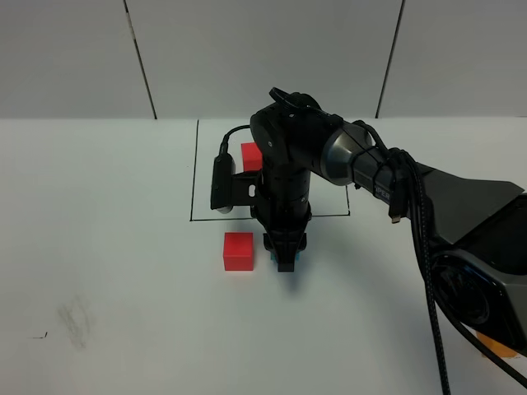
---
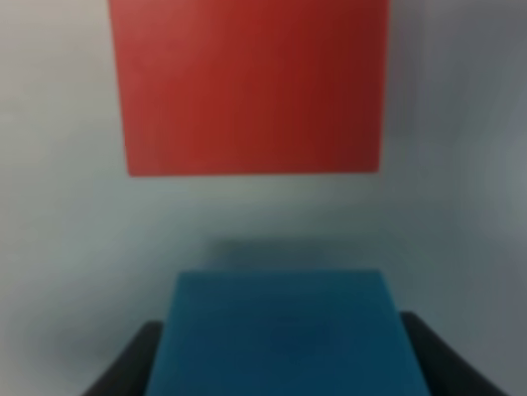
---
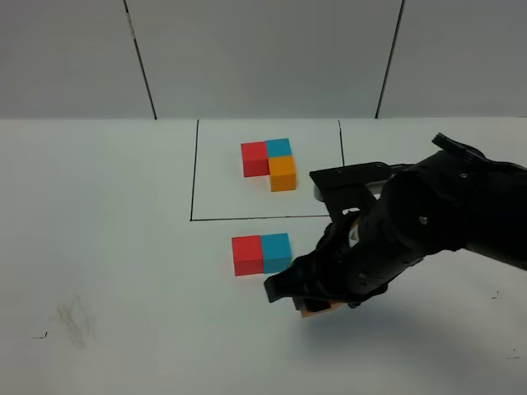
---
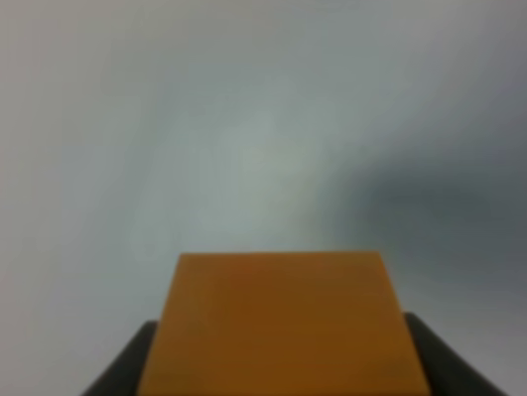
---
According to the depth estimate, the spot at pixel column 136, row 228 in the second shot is 14.3 centimetres from the camera.
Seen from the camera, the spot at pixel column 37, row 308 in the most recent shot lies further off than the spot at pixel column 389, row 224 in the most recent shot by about 4.1 centimetres.
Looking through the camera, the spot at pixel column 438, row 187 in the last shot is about 23.5 centimetres away.
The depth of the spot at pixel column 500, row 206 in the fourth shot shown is 23.0 centimetres.
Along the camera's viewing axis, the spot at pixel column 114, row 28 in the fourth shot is 26.0 centimetres out.
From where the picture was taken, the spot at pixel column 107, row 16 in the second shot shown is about 12.7 centimetres away.
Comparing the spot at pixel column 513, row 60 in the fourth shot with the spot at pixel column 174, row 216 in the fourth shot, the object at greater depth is the spot at pixel column 174, row 216 in the fourth shot.
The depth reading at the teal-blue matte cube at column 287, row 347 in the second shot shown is 10.2 centimetres.
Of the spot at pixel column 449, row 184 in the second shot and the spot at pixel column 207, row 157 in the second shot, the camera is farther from the spot at pixel column 449, row 184 in the second shot.
